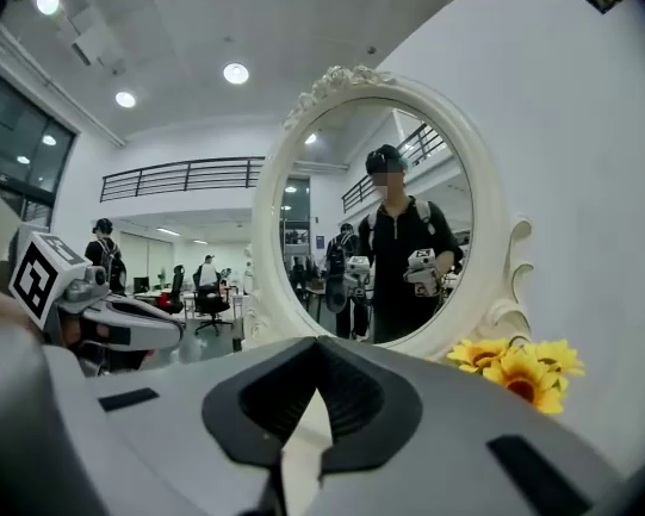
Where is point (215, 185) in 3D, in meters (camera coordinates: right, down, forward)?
(-2.389, -1.609, 3.476)

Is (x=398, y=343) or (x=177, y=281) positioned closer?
(x=398, y=343)

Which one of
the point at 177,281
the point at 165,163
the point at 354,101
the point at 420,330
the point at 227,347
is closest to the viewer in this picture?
the point at 420,330

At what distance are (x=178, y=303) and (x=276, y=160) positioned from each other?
131.84 inches

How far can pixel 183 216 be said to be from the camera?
11.322ft

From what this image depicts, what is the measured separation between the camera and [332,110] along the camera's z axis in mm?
381

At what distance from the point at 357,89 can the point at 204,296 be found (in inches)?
131.43

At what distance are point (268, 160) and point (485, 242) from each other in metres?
0.529

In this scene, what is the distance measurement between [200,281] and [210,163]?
2734 mm

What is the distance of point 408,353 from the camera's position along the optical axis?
268mm

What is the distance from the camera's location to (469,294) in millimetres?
234

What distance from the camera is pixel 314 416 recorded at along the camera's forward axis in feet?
0.881

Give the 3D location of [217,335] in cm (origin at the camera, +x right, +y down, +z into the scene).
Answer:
(-166.2, 125.5, 252.7)

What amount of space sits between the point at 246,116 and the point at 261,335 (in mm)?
5185

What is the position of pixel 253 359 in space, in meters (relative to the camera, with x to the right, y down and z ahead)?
(-0.032, 0.048, 0.075)

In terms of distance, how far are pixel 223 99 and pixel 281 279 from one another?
5.021 m

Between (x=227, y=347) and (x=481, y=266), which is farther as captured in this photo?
(x=227, y=347)

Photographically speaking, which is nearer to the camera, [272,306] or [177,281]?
[272,306]

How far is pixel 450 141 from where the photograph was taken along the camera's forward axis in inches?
9.94

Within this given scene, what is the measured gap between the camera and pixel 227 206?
348.8 cm

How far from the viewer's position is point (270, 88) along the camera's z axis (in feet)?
10.005

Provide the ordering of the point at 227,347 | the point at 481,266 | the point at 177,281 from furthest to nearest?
the point at 177,281
the point at 227,347
the point at 481,266

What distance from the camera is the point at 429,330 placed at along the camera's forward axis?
0.883 feet
